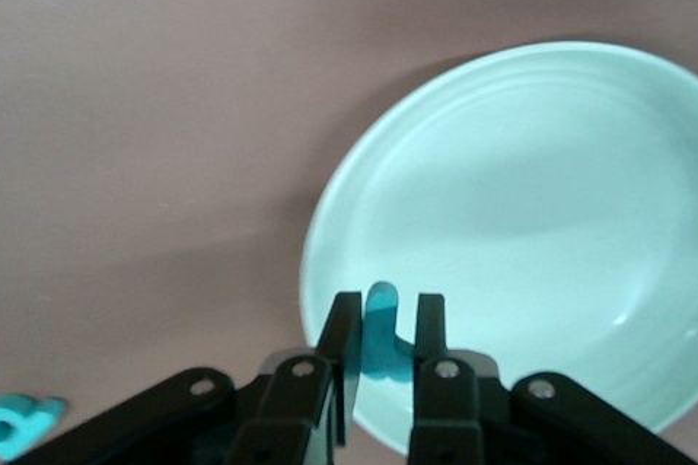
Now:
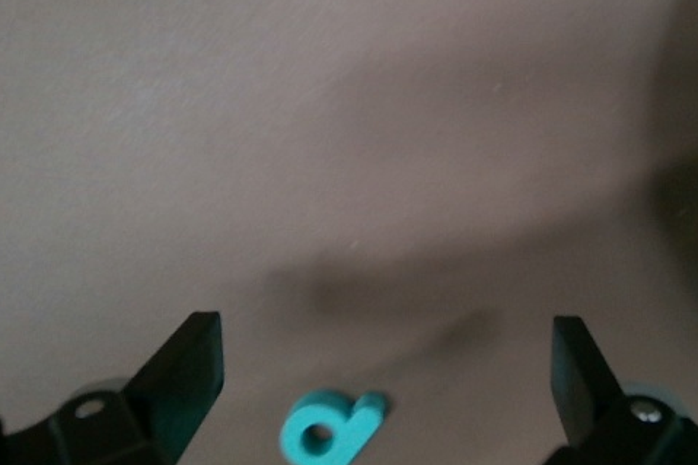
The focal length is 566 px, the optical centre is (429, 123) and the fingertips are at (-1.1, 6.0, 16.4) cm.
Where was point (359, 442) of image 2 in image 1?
[33, 434]
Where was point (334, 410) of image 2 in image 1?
[17, 413]
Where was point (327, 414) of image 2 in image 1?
[11, 415]
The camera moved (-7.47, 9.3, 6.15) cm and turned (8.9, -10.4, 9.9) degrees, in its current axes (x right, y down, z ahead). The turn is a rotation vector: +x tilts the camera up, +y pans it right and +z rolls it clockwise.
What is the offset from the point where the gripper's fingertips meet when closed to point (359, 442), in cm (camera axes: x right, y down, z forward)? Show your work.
In image 1: (33, 434)
Lens distortion: small
With the camera's turn undone = (33, 434) rotated by (-8.9, 10.4, -9.9) degrees = (202, 579)
Parallax in x = 202 − 359 = -157 px
Pixels from centre = 202 − 429 = -227 px
Depth = (focal length × move right − pixels from centre × move ahead) / parallax = (566 × (-7.47) − (-227) × 6.15) / (-157) = (-4228.02 − (-1396.05)) / (-157) = -2831.97 / (-157) = 18.0 cm
Right of the camera ≈ -2.3 cm
Down from the camera ≈ 10.3 cm
From the fingertips = (right, down, depth) − fingertips = (-2.3, 10.3, 18.0) − (-1.1, 6.0, 16.4) = (-1.2, 4.3, 1.6) cm
Would the fingertips close on that exact spot? no
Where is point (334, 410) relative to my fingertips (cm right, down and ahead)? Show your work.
In image 1: (17, 413)
Lens distortion: small
With the camera's turn undone = (17, 413) rotated by (-8.9, 10.4, -9.9) degrees = (185, 556)
Parallax in x = 185 − 334 = -149 px
Pixels from centre = 185 − 429 = -244 px
Depth = (focal length × move right − pixels from centre × move ahead) / parallax = (566 × (-7.47) − (-244) × 6.15) / (-149) = (-4228.02 − (-1500.6)) / (-149) = -2727.42 / (-149) = 18.3 cm
Right of the camera = (x − centre x) × depth / focal length = (334 − 429) × 18.3 / 566 = -3.1 cm
Down from the camera = (y − centre y) × depth / focal length = (410 − 123) × 18.3 / 566 = 9.3 cm
From the fingertips = (right, down, depth) − fingertips = (-3.1, 9.3, 18.3) − (-1.1, 6.0, 16.4) = (-2.0, 3.3, 1.9) cm
Would the fingertips close on that exact spot? no
